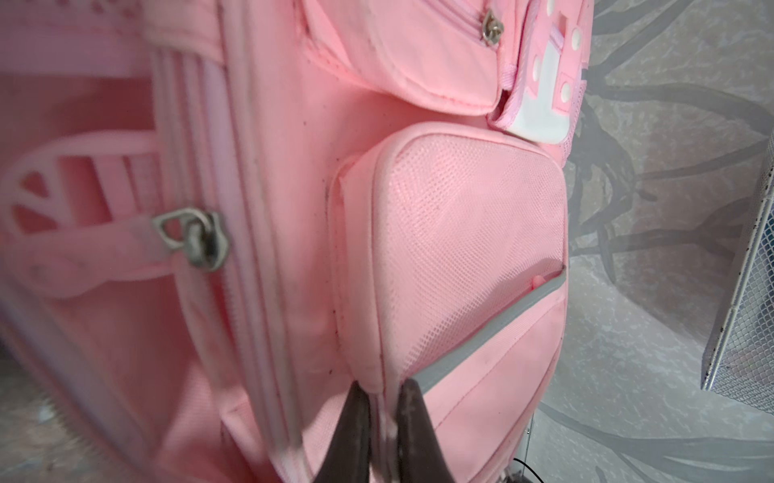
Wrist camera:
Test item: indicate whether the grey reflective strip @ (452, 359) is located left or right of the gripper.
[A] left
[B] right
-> [B]
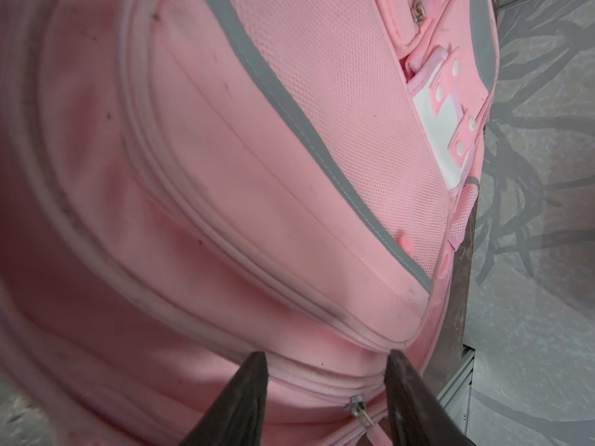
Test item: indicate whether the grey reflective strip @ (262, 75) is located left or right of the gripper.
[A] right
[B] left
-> [B]
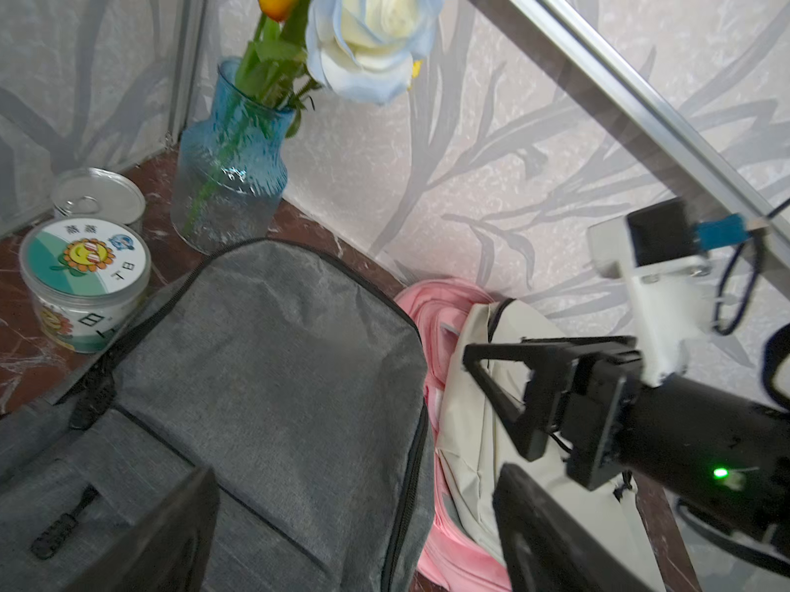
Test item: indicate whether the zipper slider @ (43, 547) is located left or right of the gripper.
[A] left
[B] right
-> [A]
